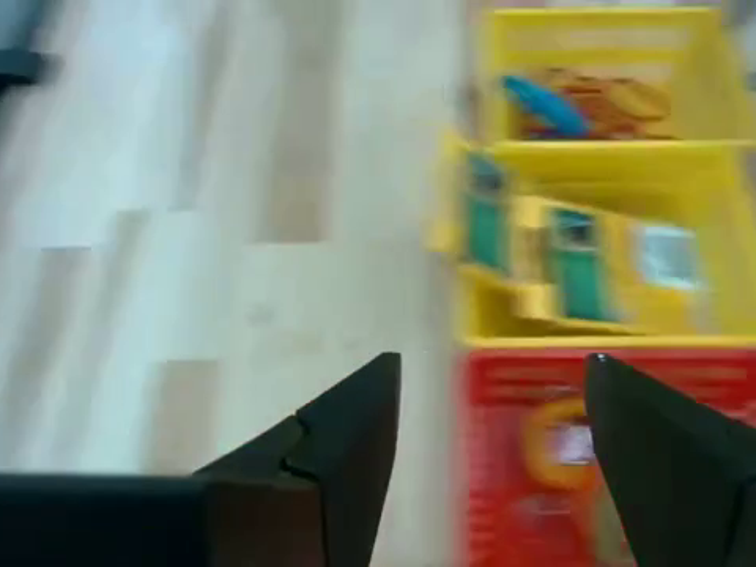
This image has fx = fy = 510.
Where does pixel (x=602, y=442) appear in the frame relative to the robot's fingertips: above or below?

Pixel (x=602, y=442) appears below the robot's fingertips in the frame.

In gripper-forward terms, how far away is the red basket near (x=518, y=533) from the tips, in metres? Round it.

Looks like 0.09m.

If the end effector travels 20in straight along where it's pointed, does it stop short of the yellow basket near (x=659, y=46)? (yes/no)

no

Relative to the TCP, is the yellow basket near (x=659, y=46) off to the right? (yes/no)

yes

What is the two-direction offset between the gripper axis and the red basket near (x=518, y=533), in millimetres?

Shift 25mm right and 139mm down.

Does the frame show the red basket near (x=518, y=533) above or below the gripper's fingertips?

In the frame, the red basket near (x=518, y=533) is below the gripper's fingertips.

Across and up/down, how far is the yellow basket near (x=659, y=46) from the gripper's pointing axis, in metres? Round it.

Shift 0.13m right and 0.09m up.

